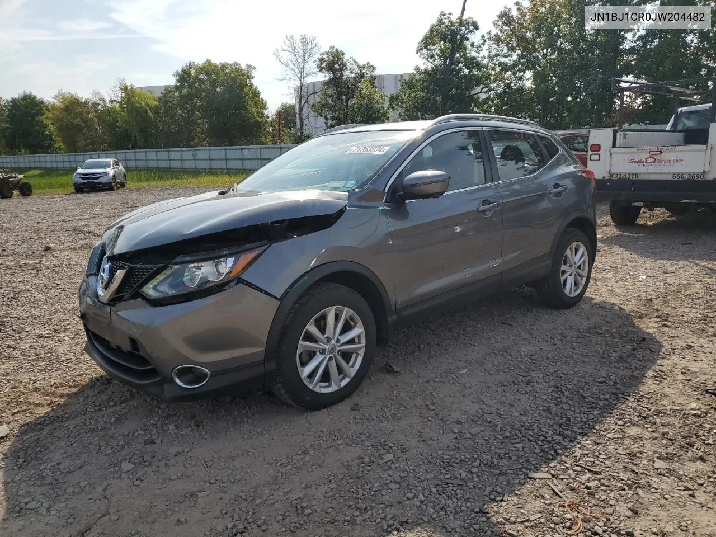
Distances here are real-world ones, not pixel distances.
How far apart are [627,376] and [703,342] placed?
1.03 m

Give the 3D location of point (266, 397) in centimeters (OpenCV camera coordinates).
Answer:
(-58, 82, 351)

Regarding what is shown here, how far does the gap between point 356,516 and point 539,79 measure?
3092cm

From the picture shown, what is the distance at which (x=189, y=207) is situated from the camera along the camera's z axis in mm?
3404

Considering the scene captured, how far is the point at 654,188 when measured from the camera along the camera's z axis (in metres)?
8.66

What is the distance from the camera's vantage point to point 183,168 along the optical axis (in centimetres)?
3800

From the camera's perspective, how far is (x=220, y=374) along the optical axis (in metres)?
2.87

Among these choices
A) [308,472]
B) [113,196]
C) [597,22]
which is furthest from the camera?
[597,22]

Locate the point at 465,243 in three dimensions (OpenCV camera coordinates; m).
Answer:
(0.78, -0.18, 4.00)

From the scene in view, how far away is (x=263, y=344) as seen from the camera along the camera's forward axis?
2943mm

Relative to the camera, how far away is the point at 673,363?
12.9 feet

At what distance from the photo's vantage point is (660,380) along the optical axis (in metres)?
3.66

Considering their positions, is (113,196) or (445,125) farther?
(113,196)

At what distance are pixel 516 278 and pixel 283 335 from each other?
7.58ft

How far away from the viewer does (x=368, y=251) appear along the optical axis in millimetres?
3379

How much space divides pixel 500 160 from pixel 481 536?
9.87ft

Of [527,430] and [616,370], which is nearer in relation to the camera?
[527,430]

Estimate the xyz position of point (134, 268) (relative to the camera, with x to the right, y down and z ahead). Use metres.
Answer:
(-1.20, 0.00, 2.96)

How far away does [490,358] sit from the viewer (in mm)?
4129

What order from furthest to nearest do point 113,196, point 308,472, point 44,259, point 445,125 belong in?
point 113,196, point 44,259, point 445,125, point 308,472

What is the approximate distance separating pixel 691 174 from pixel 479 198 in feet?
19.4

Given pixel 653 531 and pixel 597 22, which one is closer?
pixel 653 531

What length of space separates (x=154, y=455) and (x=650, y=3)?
92.4 feet
